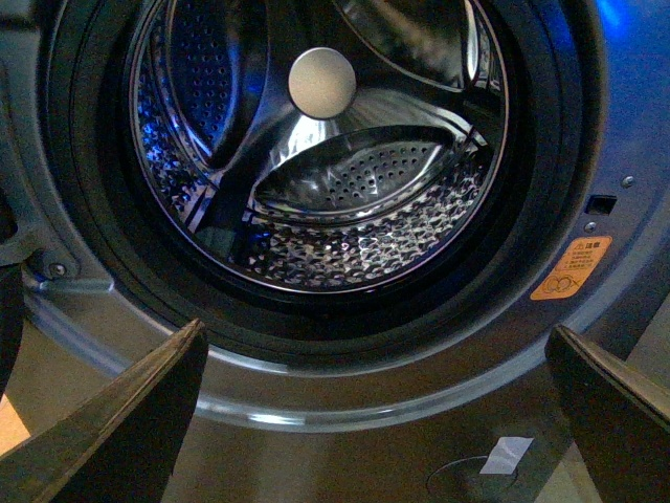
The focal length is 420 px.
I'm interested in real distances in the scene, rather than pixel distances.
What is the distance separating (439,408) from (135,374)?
38.0 cm

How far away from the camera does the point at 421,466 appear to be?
448 millimetres

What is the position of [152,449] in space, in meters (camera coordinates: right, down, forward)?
(-0.033, 0.035, 0.076)

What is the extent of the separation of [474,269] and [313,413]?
21.3cm

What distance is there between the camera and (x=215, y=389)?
0.403 metres

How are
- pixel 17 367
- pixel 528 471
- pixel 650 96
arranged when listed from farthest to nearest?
pixel 528 471 → pixel 17 367 → pixel 650 96

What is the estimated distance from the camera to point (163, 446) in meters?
0.080

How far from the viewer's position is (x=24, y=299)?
32.4 cm

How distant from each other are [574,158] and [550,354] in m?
0.231

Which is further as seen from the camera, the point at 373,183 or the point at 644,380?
the point at 373,183

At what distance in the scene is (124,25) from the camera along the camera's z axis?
0.243m

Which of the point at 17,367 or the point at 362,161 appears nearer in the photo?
the point at 17,367

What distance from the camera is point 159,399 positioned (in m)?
0.076

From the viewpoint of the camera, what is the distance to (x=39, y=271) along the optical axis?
322 mm

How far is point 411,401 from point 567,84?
0.303 m

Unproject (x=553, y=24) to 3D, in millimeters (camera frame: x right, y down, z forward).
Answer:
(126, -134, 238)

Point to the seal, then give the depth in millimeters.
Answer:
[544, 158], 281 millimeters

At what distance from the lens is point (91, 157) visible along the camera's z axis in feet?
0.921
